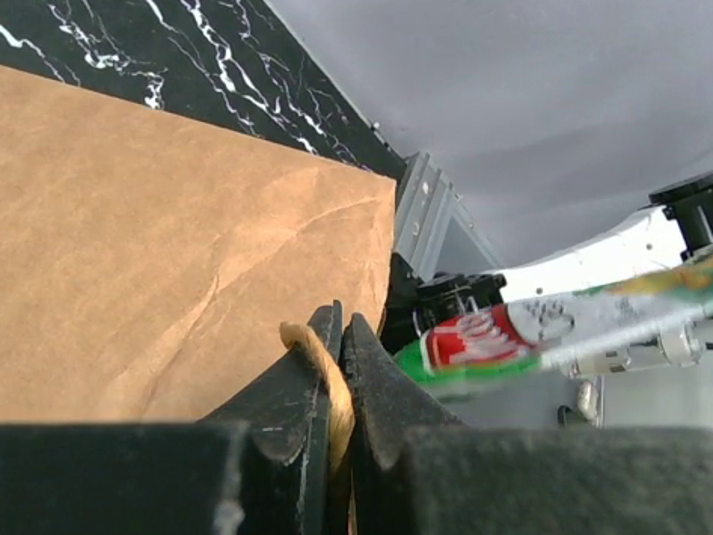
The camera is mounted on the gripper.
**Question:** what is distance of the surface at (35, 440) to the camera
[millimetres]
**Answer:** The surface at (35, 440) sits about 33 millimetres away.

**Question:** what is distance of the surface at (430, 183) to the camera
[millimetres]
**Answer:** The surface at (430, 183) sits about 817 millimetres away.

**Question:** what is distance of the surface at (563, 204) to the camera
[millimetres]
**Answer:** The surface at (563, 204) sits about 823 millimetres away.

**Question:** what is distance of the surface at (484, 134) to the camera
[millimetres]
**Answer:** The surface at (484, 134) sits about 770 millimetres away.

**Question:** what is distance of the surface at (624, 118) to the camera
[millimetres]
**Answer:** The surface at (624, 118) sits about 696 millimetres away.

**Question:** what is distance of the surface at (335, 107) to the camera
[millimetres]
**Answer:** The surface at (335, 107) sits about 706 millimetres away.

